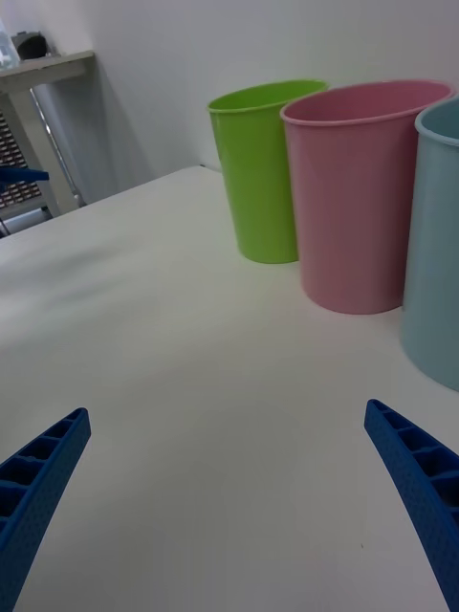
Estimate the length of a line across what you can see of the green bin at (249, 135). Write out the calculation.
Real size ≈ 25.5 cm
Edge pixels: (240, 250), (270, 83)
Apparent size = √((270 − 240)² + (250 − 83)²) = 170 px
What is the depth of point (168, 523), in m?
0.304
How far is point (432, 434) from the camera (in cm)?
31.9
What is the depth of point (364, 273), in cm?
41.6
